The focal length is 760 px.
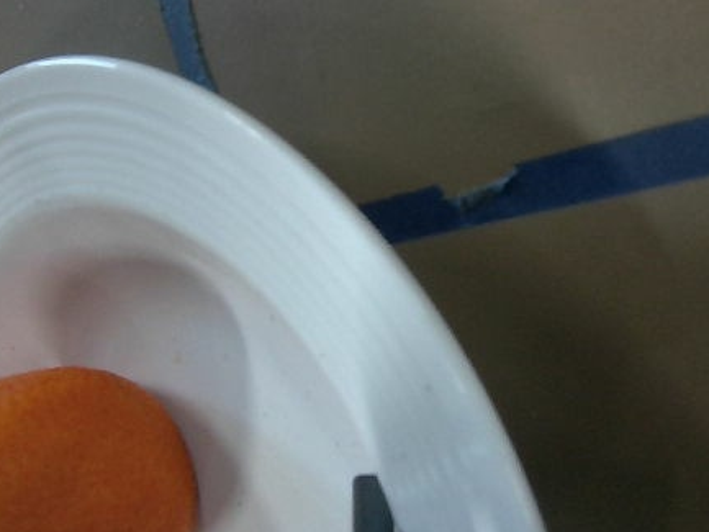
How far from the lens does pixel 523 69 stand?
13.9cm

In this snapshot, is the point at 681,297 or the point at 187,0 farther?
the point at 187,0

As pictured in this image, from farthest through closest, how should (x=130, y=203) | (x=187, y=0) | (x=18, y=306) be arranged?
(x=18, y=306)
(x=187, y=0)
(x=130, y=203)

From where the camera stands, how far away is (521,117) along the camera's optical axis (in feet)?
0.463

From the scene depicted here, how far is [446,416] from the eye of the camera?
0.115 m

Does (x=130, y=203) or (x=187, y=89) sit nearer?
(x=187, y=89)

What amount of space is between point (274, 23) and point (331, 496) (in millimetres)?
107

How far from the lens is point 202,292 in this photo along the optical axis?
181 mm

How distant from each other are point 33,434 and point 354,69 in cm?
10.5

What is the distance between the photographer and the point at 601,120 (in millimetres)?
134

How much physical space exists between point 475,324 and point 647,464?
4.1cm

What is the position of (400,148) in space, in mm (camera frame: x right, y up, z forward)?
(9, 24, 156)

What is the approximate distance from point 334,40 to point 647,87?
6.4cm

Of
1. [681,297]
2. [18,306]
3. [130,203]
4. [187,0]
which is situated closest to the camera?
[681,297]

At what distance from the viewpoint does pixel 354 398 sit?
12.8cm

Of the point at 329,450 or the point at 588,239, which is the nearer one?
the point at 588,239

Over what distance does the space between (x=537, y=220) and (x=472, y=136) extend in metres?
0.020

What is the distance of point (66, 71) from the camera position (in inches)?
5.92

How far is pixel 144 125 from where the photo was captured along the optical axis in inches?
5.70

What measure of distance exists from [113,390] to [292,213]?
88mm

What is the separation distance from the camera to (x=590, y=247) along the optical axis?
0.460 ft

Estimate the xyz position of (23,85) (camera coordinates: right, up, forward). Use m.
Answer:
(-0.069, 0.038, 0.158)

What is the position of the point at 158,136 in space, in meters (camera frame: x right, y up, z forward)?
(-0.037, 0.024, 0.144)
